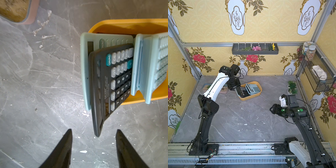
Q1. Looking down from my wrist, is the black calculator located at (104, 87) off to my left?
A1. No.

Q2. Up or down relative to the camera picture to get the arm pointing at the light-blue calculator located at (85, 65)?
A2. Up.

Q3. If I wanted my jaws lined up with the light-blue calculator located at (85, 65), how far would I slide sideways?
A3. 1.0 cm left.

